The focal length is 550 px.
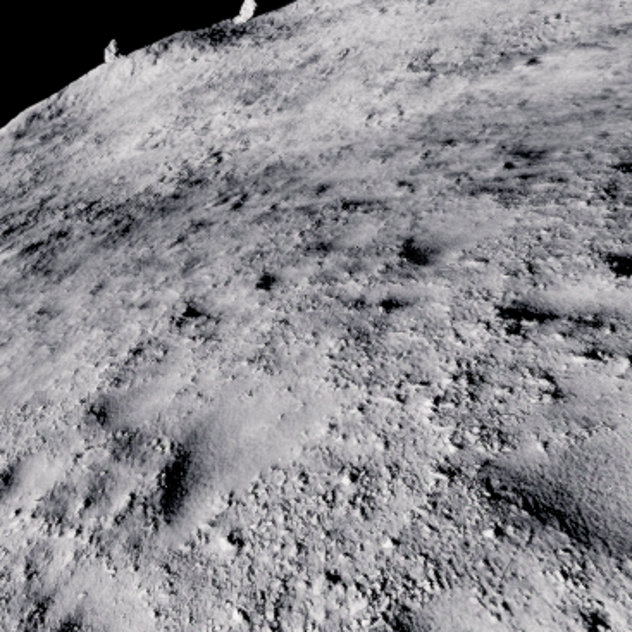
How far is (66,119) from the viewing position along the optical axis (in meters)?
60.9

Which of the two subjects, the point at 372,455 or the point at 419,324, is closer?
the point at 372,455

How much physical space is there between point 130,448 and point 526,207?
552 centimetres

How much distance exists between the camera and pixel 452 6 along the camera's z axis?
36.9 meters

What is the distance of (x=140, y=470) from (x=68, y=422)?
163 centimetres

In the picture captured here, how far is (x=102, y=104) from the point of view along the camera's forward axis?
61900 mm

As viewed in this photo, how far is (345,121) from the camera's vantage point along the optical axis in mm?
21354

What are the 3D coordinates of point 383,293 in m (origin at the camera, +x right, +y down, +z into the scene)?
(0.69, -0.19, 6.04)

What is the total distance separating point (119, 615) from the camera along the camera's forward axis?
2.89m

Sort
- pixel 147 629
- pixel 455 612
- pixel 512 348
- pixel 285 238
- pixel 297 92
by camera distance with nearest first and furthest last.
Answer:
pixel 455 612 < pixel 147 629 < pixel 512 348 < pixel 285 238 < pixel 297 92

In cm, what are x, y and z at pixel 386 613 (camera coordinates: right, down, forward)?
(34, 142, 247)

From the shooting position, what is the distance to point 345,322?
5.62 m

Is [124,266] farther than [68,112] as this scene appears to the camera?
No

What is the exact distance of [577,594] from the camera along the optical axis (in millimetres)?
2337

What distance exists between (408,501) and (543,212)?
4.88 m

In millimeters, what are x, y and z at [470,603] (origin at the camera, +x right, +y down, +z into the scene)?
(710, 1320, 2416)

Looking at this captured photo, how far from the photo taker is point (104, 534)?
11.8 feet

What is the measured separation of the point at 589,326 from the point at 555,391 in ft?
2.90

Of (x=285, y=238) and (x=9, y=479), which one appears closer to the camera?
(x=9, y=479)

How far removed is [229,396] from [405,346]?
159 centimetres

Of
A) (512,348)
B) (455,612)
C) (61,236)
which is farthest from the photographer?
(61,236)

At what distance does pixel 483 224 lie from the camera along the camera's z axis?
716cm

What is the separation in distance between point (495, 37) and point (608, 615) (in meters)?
27.0
